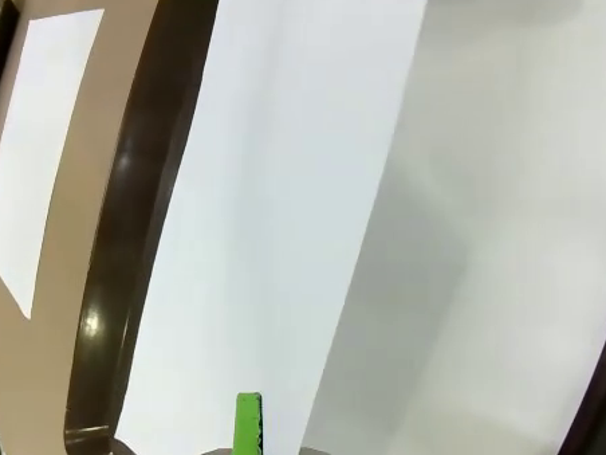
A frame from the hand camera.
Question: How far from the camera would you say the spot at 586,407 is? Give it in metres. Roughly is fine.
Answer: 0.13 metres.

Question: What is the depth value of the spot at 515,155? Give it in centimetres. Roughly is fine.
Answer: 16 centimetres.

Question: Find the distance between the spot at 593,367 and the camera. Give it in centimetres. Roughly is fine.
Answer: 13 centimetres.

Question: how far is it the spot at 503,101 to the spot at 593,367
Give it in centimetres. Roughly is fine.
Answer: 10 centimetres.

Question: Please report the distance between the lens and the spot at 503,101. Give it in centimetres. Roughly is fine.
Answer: 16 centimetres.

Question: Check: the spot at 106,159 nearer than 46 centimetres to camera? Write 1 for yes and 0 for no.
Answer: 1

